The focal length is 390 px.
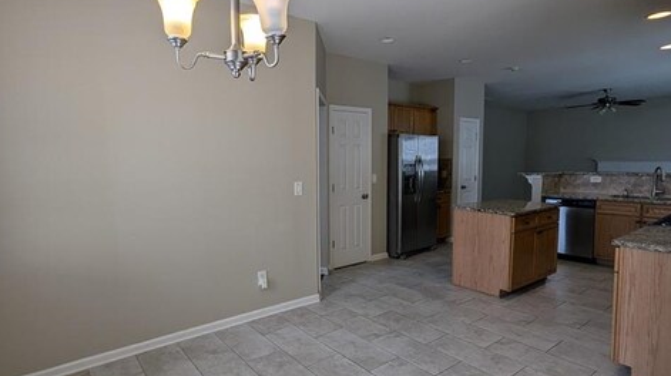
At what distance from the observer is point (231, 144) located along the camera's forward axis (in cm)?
306

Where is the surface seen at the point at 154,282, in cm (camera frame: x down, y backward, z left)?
(69, -274, 132)

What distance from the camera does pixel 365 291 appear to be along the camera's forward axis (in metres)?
4.10

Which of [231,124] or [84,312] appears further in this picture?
[231,124]

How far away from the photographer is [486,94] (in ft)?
26.3

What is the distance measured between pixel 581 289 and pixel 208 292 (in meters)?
3.76

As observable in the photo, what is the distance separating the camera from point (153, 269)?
272 cm

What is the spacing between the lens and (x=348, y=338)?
3018 millimetres

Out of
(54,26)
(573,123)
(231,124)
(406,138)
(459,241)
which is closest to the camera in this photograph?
(54,26)

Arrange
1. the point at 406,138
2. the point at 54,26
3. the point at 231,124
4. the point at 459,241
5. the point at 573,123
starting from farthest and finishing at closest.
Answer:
the point at 573,123
the point at 406,138
the point at 459,241
the point at 231,124
the point at 54,26

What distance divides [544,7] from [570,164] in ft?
27.2

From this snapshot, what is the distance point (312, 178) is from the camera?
3629mm

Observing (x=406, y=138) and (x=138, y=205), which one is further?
(x=406, y=138)

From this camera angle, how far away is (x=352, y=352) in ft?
9.17

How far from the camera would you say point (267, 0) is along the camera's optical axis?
158 centimetres

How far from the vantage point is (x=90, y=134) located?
7.93 feet

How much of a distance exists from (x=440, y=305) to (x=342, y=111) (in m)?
2.48

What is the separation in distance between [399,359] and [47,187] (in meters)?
2.55

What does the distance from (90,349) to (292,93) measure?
8.14 feet

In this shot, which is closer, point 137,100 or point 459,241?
point 137,100

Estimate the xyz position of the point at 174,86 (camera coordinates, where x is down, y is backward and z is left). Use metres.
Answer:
(-0.74, -2.74, 1.17)

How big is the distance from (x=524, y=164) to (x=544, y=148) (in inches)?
25.4

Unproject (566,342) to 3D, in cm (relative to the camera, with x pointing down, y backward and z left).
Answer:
(115, -304, -170)
